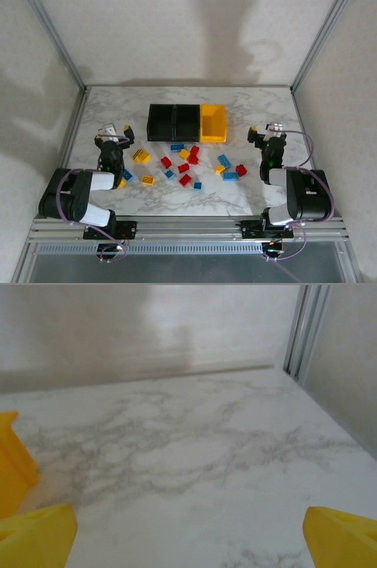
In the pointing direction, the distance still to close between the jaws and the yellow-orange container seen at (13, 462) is 11.9 cm.
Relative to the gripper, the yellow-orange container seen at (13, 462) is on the left.
